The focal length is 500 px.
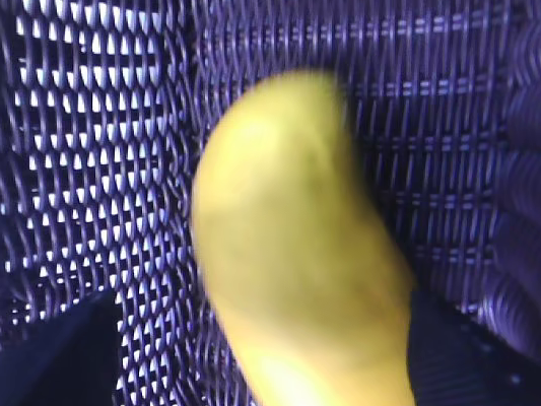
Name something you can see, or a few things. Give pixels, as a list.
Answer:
- mango (300, 272)
- black basket (432, 119)

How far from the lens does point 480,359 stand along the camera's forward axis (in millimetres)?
89

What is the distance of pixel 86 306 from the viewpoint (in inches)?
4.15

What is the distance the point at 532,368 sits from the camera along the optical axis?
86 mm

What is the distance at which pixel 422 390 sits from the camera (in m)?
0.11

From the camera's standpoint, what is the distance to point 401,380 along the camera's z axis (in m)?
0.16

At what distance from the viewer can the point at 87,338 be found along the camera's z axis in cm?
10.1

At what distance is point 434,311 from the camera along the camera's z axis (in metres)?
0.11
